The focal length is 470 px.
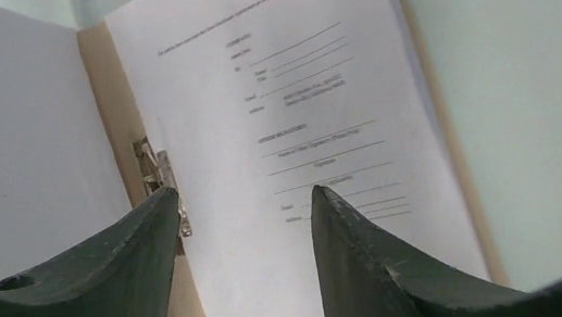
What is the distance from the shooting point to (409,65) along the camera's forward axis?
266 millimetres

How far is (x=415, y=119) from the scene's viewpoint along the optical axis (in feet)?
0.885

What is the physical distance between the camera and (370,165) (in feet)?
0.942

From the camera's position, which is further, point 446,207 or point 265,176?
point 265,176

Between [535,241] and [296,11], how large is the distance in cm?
18.6

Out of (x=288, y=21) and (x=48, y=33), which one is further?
(x=48, y=33)

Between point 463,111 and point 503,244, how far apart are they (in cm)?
7.5

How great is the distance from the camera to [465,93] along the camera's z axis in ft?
0.840

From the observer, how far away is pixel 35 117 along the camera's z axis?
310mm

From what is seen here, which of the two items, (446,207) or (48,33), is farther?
(48,33)

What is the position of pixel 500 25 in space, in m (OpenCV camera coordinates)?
(0.111, -0.068, 0.242)

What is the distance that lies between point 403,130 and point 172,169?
179 mm

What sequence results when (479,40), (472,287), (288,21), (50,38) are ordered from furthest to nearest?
(50,38)
(288,21)
(479,40)
(472,287)

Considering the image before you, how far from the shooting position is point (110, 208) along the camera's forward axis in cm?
35.7

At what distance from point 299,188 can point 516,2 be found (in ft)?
0.530

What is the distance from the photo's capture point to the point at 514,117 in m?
0.248

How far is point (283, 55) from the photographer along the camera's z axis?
0.300 meters

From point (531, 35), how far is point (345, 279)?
0.638ft

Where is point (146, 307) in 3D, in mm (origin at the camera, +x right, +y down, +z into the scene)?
(-29, 32, 100)

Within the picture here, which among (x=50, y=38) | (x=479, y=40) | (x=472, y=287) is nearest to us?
(x=472, y=287)

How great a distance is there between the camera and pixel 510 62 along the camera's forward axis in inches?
9.59

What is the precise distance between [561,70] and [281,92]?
153mm

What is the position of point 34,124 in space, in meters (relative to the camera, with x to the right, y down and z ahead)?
(-0.169, -0.023, 0.306)
